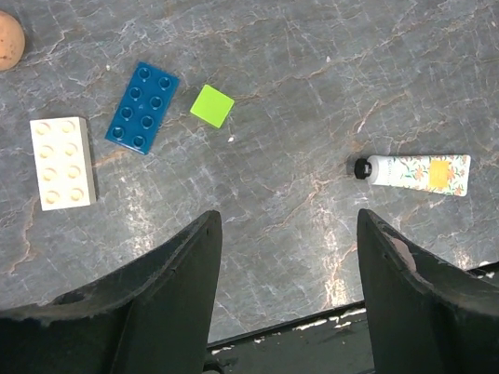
If the green brick near (211, 108) is struck on the side facing toward the cream tube, which way does it get knocked from the camera's view, left or right? Return JSON. -> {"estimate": "left"}
Which way, right or left in the camera view, would the green brick near (211, 108) need to slide to close the horizontal gap with the cream tube? Return JSON. -> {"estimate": "right"}
